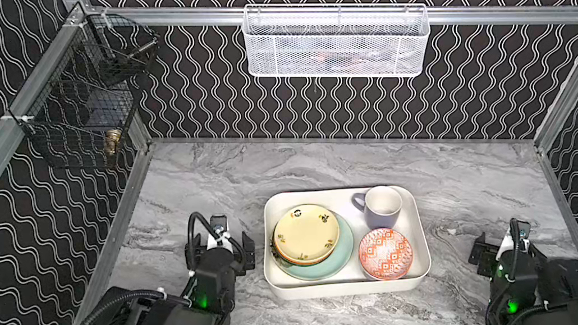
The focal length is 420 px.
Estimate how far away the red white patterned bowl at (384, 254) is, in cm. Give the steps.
Actual size ~ 11.7 cm
Edges: (366, 235), (403, 272)
Size in pixels = sqrt((403 - 366)**2 + (272 - 235)**2) = 52 px
Depth = focal length * actual size / size in pixels = 420 * 11.7 / 52 = 94.5 cm
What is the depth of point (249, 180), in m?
1.141
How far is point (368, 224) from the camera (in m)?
1.040
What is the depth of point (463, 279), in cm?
95.8
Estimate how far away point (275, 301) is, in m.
0.919
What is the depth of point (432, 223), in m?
1.048
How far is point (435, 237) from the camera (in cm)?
102.7
